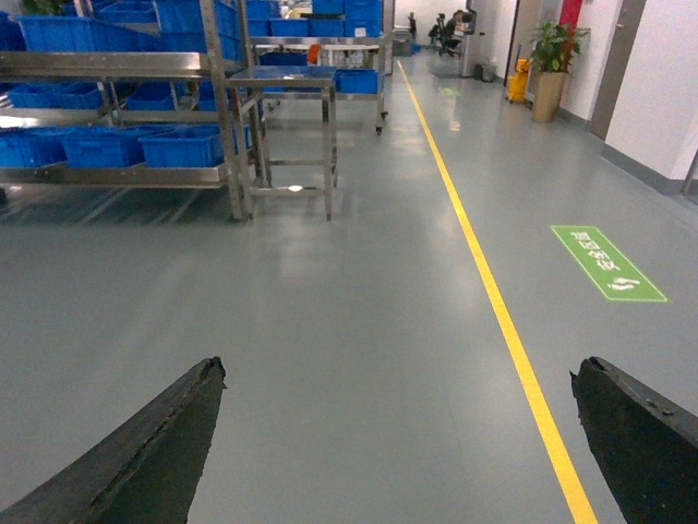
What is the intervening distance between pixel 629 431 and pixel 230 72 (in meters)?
2.65

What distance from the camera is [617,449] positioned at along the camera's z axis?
0.09 m

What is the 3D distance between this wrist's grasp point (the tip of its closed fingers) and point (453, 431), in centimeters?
129.9

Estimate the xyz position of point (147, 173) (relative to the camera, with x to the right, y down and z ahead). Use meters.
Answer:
(-1.080, -0.509, 2.269)

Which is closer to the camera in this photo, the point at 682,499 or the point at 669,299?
the point at 682,499

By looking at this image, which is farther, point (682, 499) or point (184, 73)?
point (184, 73)

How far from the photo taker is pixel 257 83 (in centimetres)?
217.7

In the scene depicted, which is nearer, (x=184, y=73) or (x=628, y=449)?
(x=628, y=449)

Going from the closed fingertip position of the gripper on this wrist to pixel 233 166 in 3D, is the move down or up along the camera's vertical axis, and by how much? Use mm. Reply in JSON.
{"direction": "up", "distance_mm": 594}

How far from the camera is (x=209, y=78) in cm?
221.7

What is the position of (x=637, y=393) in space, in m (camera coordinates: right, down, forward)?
(0.056, 0.024, 0.087)

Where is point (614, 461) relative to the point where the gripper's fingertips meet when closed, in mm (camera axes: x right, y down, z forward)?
(43, 15, -14)

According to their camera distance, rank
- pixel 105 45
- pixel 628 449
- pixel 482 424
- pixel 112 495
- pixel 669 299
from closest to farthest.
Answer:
pixel 112 495
pixel 628 449
pixel 482 424
pixel 669 299
pixel 105 45

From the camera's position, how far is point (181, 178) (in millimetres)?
2278

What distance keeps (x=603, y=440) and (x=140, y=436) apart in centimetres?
8.9

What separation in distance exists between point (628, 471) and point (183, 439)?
8.5 centimetres

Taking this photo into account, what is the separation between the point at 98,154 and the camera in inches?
90.36

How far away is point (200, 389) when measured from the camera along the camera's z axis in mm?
85

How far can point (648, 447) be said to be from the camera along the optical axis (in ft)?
0.26

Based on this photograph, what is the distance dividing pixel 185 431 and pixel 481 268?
2121 millimetres

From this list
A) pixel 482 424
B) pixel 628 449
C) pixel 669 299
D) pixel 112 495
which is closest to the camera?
pixel 112 495

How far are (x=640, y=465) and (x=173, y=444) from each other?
85 millimetres

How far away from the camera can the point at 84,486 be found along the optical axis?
0.06 m

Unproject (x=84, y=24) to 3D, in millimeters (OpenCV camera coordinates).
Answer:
(-1233, -1122, 1987)

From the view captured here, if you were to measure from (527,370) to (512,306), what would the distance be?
0.39 m

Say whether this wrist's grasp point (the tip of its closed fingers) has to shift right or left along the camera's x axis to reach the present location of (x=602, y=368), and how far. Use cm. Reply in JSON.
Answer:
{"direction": "right", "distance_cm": 4.5}

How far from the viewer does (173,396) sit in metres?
0.08
